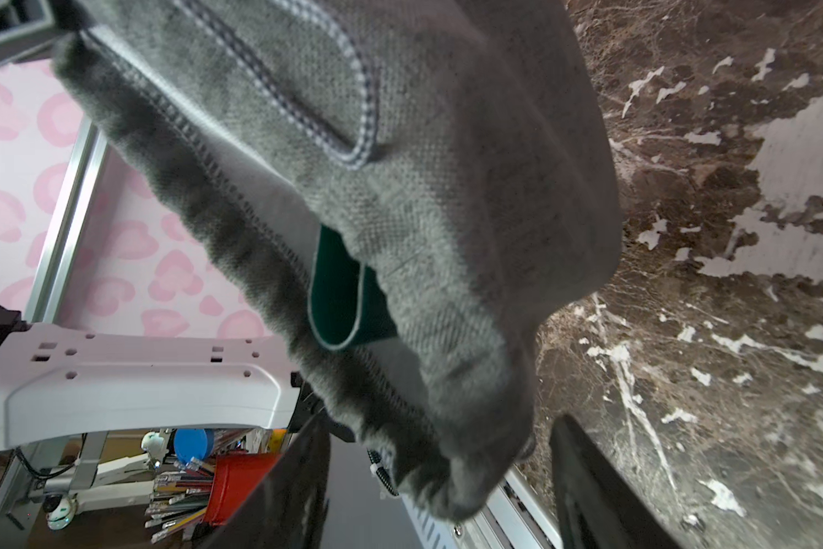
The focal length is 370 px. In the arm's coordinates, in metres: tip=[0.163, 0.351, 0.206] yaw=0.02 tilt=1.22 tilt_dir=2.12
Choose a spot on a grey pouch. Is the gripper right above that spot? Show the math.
Grey pouch: pixel (325, 63)
Spot straight below the gripper: (742, 432)
Gap right in the image ≈ 0.041 m, after correcting for the viewing angle (in raw pixels, the point is left of the landing spot)
Gap up in the image ≈ 0.051 m
Image right, in the arm's axes = (cos(yaw), sin(yaw)) = (cos(0.02), sin(0.02)) = (1.000, 0.020)
Image up, in the arm's axes = (-sin(yaw), cos(yaw)) = (-0.020, 1.000)
Move = gap right × image right + gap up × image up = 0.041 × (1.000, 0.020) + 0.051 × (-0.020, 1.000) = (0.040, 0.052) m
New position = tip + move = (0.163, 0.351) + (0.040, 0.052) = (0.203, 0.403) m
Length of the move = √(0.040² + 0.052²) = 0.066 m
Lined up (within 0.02 m)? 0.066 ≥ 0.02, so no
